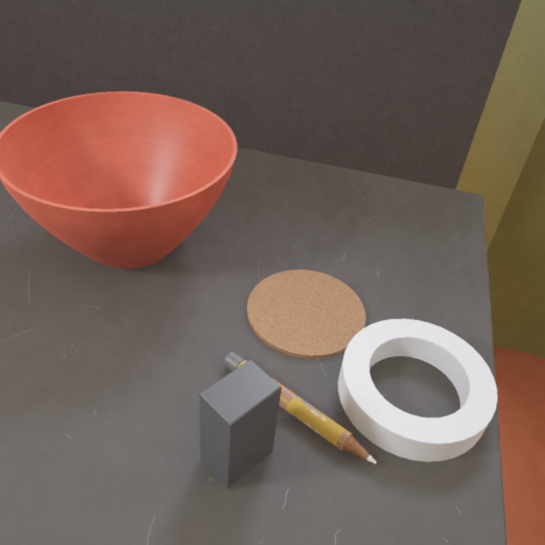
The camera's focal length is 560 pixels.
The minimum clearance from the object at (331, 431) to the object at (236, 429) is 0.03m.
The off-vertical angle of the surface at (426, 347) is 0°.
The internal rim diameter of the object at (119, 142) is 0.20m.
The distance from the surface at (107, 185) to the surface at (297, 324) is 0.25m.
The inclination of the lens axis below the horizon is 42°.
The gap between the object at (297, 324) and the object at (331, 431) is 0.03m.
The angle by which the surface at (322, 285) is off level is 0°.
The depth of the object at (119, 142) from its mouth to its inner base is 0.10m.
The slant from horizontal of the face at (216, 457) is 90°.
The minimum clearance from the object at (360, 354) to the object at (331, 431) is 0.01m.
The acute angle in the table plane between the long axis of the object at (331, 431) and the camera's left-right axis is 39°.
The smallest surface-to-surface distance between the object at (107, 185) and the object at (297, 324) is 0.08m.
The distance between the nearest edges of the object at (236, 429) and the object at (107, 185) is 0.14m.
